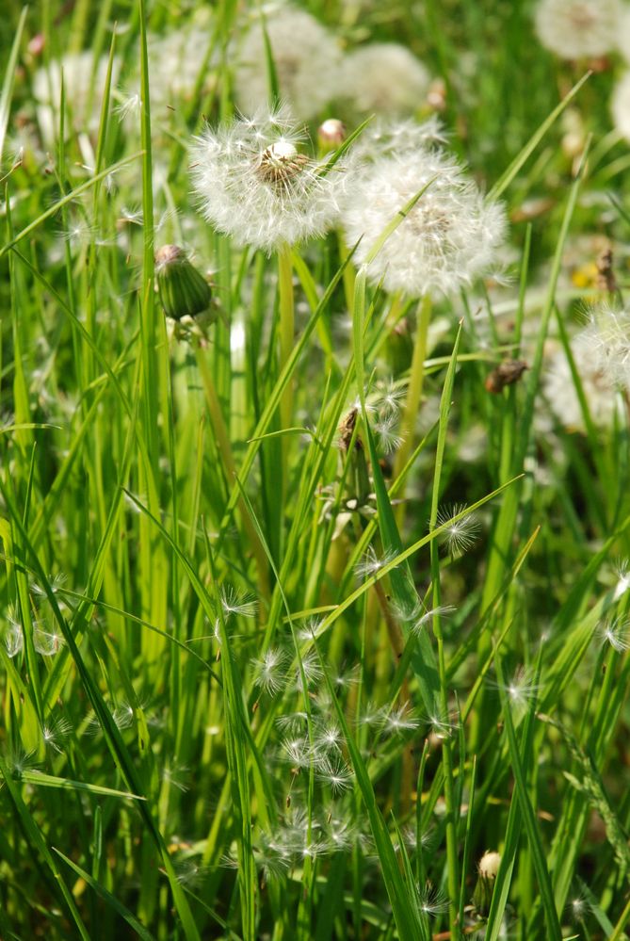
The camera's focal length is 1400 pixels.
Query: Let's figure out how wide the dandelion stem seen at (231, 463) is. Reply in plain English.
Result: Best guess: 0.003m.
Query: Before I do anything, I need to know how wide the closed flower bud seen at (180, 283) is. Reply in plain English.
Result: 0.012m or so.
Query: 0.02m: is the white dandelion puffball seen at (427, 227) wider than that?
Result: Yes.
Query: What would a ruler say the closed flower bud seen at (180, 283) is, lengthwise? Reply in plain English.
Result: Best guess, 0.021m.
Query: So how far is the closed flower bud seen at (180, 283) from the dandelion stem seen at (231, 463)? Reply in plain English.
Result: Close to 0.055m.
